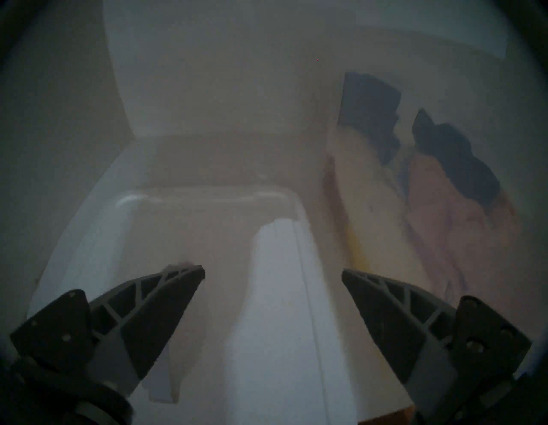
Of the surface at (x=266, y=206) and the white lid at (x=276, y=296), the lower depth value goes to the white lid at (x=276, y=296).
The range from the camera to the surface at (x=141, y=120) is 43 centimetres.
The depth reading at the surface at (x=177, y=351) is 17 centimetres.
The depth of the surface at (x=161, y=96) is 40 centimetres.
